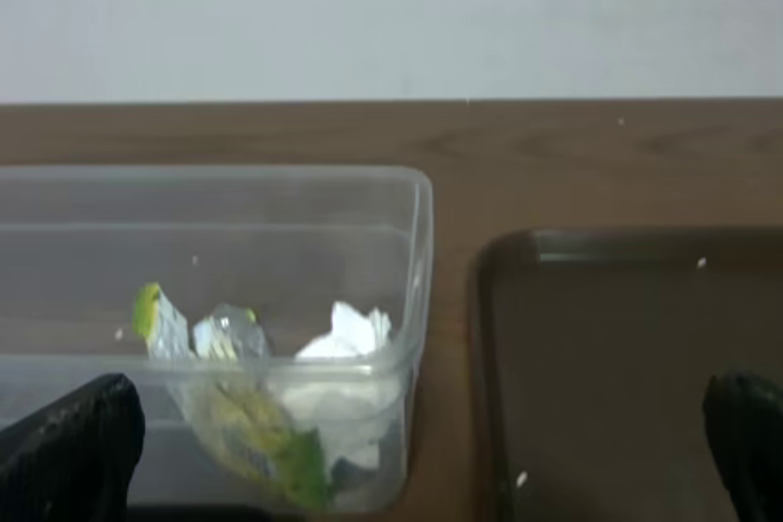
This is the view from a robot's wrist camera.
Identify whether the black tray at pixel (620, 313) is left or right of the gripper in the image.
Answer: Going by the photo, right.
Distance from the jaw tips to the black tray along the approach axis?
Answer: Around 209 mm to go.
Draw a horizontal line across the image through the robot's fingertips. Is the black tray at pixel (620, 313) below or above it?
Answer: In the image, the black tray at pixel (620, 313) is above the robot's fingertips.
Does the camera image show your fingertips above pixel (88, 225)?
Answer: No.
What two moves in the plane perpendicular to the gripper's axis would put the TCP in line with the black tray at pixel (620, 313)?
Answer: The gripper should go 112 mm right and 143 mm down.
